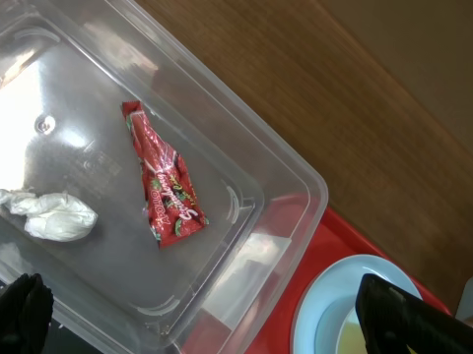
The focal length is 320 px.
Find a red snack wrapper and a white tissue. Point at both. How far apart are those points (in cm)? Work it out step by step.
Red snack wrapper: at (176, 215), depth ≈ 29.6 cm
White tissue: at (60, 217), depth ≈ 24.6 cm
Difference in the image plane ≈ 8.6 cm
Depth difference = 29.6 - 24.6 = 5.0 cm
Straight-line distance = √(difference in the image plane² + depth difference²) = √(8.6² + 5.0²) = 9.9 cm
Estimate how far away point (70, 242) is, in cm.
27.4
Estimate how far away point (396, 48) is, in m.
0.456
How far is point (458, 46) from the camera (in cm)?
50.5
